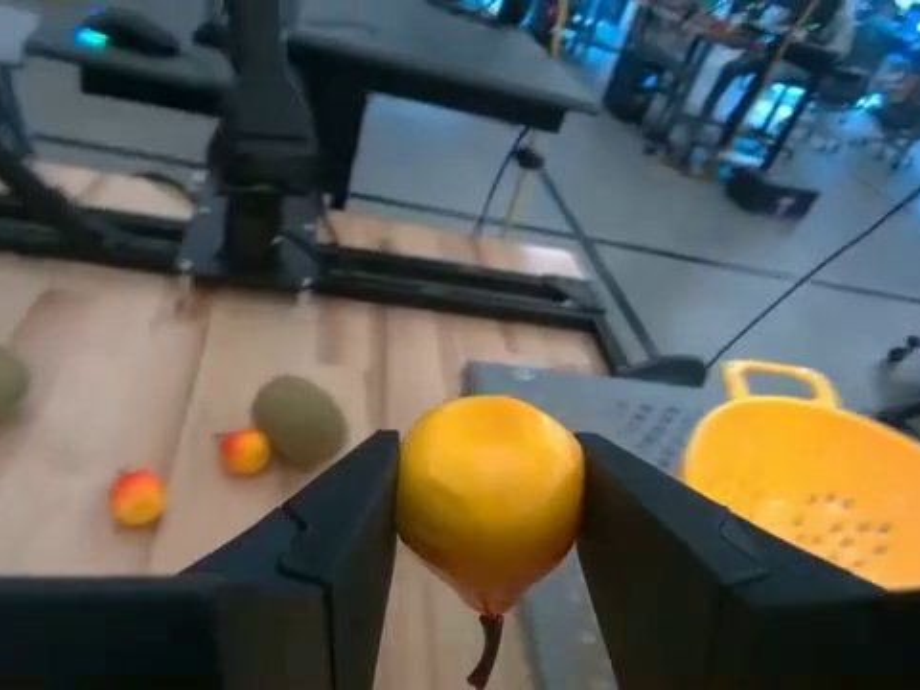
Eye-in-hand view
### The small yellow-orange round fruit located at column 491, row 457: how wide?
approximately 31 mm

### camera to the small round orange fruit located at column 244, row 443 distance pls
approximately 417 mm

